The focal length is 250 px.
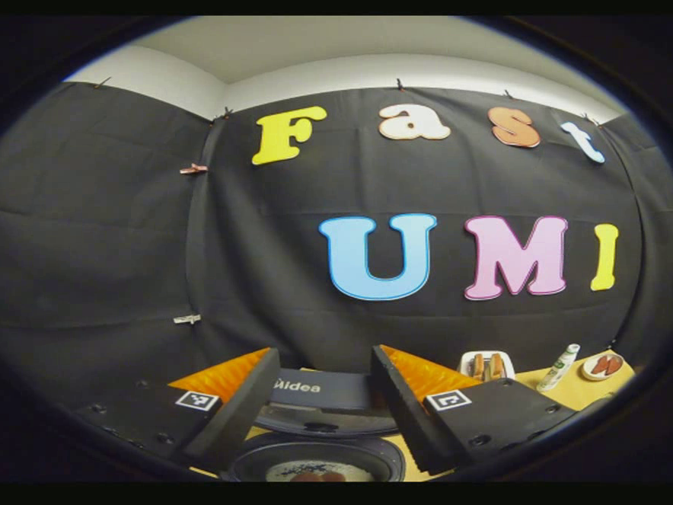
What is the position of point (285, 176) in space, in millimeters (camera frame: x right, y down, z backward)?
(-186, -322, -847)

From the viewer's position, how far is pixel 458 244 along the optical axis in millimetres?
676

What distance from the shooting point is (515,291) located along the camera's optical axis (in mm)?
621

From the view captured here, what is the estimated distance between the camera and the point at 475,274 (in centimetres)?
66.3

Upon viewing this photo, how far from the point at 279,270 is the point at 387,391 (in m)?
0.768

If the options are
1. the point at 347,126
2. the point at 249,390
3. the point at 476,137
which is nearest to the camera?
the point at 249,390

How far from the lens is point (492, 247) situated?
64.4 centimetres

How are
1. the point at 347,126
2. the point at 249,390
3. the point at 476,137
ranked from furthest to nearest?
the point at 347,126 → the point at 476,137 → the point at 249,390

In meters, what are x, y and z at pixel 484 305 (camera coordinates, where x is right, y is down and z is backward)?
(0.474, 0.191, -0.653)

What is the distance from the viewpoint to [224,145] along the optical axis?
0.949 meters

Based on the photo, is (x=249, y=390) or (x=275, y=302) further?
(x=275, y=302)

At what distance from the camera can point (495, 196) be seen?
2.059ft

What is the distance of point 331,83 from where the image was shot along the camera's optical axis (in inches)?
34.76

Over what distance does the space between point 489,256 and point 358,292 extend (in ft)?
1.443

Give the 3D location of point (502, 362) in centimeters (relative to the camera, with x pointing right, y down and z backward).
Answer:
(38.5, 28.3, -40.5)

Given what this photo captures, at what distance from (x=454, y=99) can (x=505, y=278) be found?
2.359ft

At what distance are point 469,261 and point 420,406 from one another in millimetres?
703

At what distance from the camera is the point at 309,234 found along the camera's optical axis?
32.13 inches

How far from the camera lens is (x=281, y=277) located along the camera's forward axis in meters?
0.836

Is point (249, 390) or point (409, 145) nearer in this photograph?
point (249, 390)

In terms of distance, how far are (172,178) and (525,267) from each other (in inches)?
55.21

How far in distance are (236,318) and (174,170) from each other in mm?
785

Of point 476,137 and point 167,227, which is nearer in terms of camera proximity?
point 476,137
